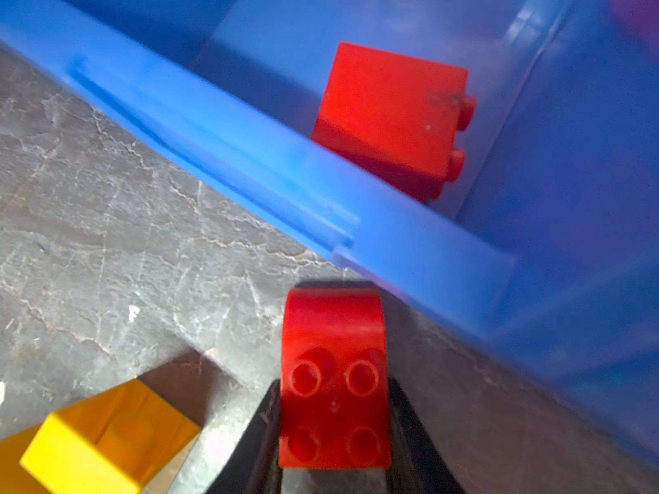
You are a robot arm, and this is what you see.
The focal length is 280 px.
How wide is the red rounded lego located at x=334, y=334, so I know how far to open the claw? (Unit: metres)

Roughly 0.031 metres.

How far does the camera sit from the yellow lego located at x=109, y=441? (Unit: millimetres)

Roughly 76 millimetres.

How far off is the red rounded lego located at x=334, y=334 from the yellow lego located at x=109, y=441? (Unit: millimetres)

Roughly 67 millimetres.

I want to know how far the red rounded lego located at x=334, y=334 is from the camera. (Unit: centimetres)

Roughly 8.4 centimetres.

